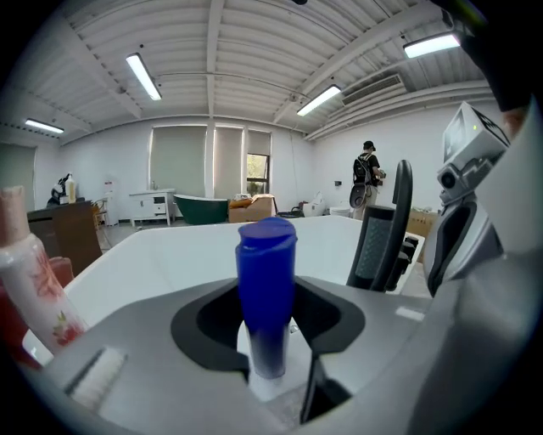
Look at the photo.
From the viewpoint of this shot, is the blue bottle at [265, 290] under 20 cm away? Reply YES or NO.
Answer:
YES.
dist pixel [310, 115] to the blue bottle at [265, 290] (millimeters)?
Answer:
4276 mm.
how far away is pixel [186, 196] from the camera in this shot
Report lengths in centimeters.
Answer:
271.6 cm.
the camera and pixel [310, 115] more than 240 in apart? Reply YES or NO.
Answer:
NO.
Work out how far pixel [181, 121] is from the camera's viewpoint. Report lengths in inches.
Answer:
102.2 in.
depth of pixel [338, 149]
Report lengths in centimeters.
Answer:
326.8 cm.
